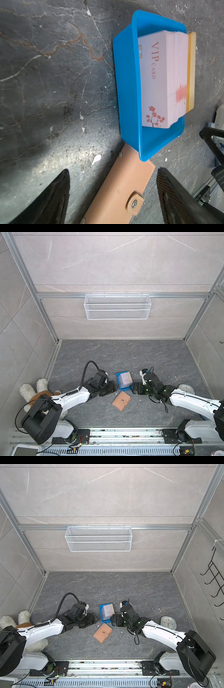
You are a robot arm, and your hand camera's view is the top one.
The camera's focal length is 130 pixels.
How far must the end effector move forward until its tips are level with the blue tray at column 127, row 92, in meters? 0.055 m
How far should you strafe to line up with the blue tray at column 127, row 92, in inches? right 0.5 in
